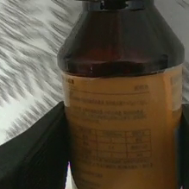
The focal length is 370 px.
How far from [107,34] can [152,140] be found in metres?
0.038

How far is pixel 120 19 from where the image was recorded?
4.66 inches

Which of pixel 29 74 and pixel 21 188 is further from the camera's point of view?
pixel 29 74

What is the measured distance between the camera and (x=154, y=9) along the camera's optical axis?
0.124 meters

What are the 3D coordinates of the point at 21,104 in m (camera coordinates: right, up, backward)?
(-0.033, -0.004, -0.177)

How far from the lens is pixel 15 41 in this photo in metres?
0.166

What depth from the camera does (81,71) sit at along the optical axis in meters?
0.121

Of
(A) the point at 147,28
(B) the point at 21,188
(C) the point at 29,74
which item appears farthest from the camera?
(C) the point at 29,74

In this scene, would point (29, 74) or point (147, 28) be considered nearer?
point (147, 28)

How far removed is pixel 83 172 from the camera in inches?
5.16

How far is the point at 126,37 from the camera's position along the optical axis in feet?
0.384

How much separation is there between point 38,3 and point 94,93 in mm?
59

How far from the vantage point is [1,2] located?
0.161 meters

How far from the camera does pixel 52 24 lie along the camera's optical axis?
16.0 centimetres

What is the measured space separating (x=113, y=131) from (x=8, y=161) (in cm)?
4.0

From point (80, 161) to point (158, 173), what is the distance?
27 mm

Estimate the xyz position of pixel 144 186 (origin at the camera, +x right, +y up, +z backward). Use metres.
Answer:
(0.017, -0.030, -0.125)

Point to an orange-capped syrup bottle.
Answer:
[124,87]
